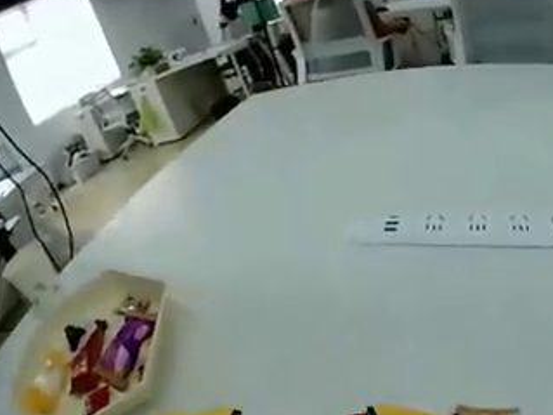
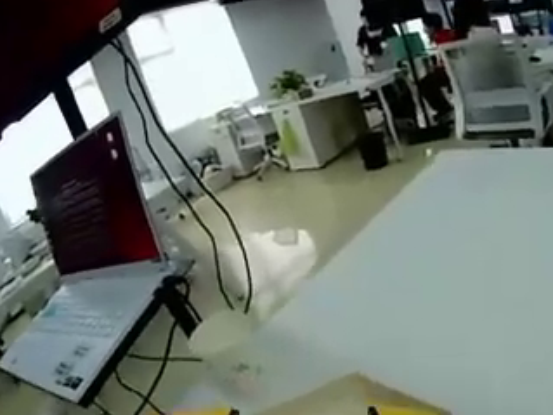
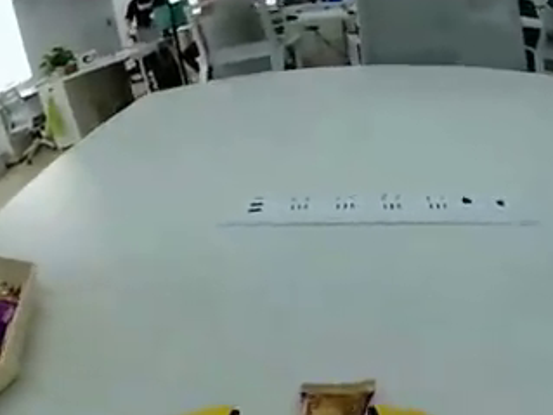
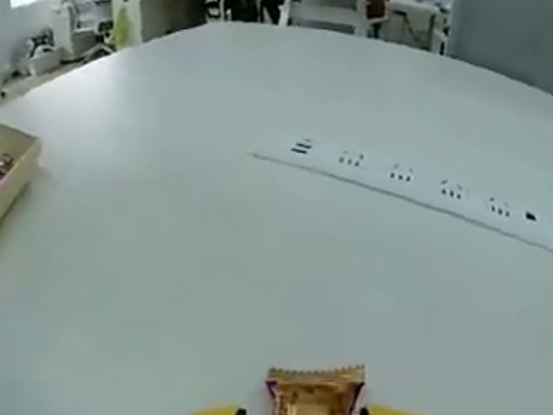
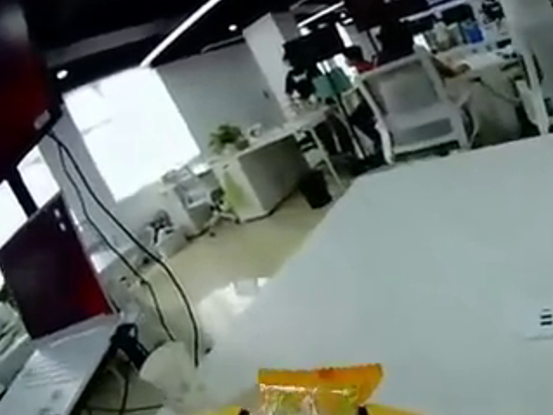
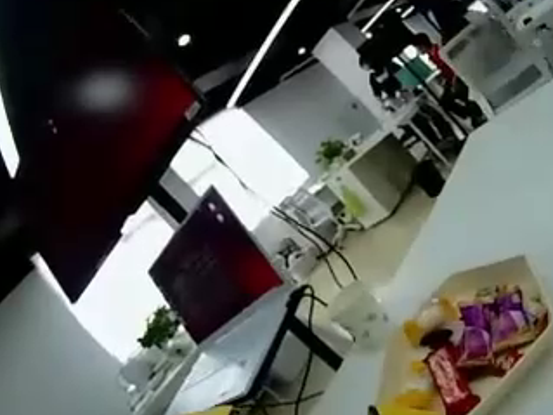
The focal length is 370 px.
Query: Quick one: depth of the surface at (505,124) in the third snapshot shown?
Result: 45 cm
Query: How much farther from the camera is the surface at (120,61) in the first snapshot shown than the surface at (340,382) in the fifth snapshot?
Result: 478 cm
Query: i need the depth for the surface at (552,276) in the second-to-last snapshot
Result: 34 cm
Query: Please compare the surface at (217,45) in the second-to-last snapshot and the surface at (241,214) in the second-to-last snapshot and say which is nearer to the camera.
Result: the surface at (241,214) in the second-to-last snapshot
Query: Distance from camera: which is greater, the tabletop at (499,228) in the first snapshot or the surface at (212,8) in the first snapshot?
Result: the surface at (212,8) in the first snapshot
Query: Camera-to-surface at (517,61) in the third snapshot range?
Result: 74 cm
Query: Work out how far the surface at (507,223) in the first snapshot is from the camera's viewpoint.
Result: 29 cm
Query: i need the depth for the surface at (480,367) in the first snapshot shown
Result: 19 cm
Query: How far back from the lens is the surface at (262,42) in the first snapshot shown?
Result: 378 cm
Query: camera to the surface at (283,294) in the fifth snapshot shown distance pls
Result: 64 cm
